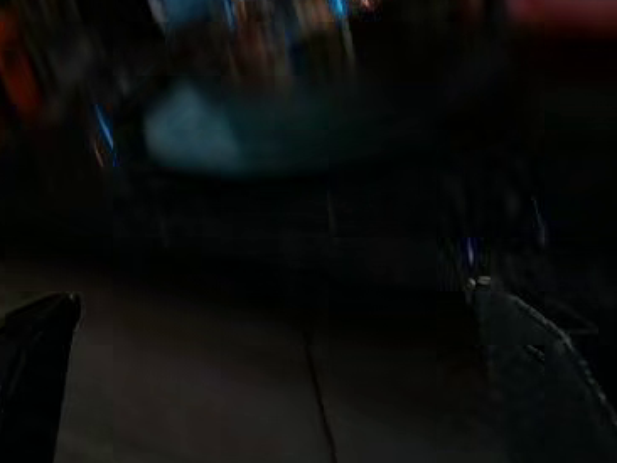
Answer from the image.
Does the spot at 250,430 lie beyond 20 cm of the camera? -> Yes
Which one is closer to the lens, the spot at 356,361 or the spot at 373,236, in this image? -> spot at 373,236
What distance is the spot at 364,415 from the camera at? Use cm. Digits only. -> 33.7
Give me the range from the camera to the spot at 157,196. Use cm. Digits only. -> 32.9
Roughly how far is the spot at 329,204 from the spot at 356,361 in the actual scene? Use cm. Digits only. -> 7.8
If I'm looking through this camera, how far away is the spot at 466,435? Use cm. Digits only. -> 30.7
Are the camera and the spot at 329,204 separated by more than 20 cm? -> Yes
